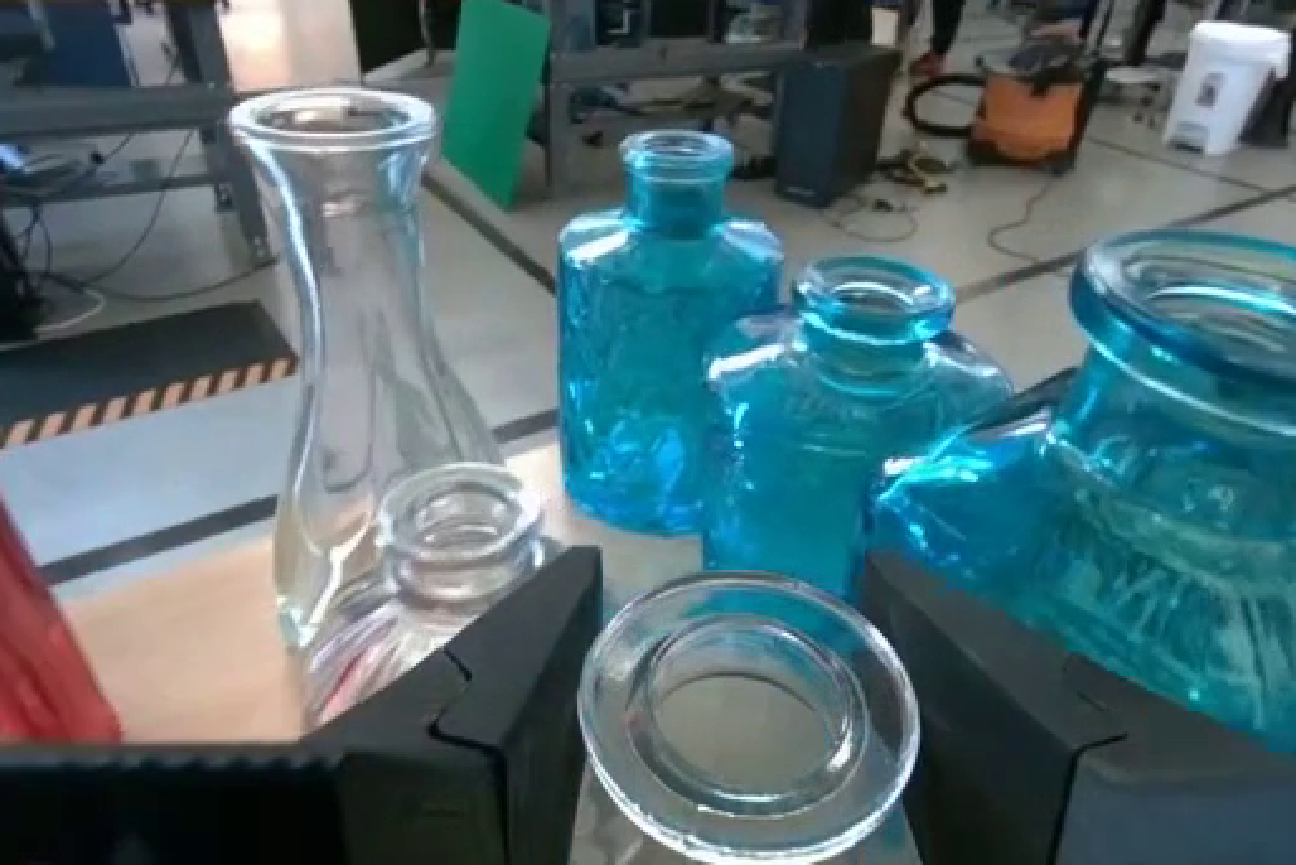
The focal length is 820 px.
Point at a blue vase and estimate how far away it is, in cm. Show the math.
Position in the image: (671, 266)
Edges: (659, 531), (675, 133)
Apparent size = √((675 − 659)² + (531 − 133)²) = 398 px
Real size ≈ 11.2 cm
Distance from the camera = focal length × real size / apparent size = 820 × 11.2 / 398 = 23.1 cm
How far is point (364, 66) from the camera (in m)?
4.62
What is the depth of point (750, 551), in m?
0.18
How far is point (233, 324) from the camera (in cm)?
234.9
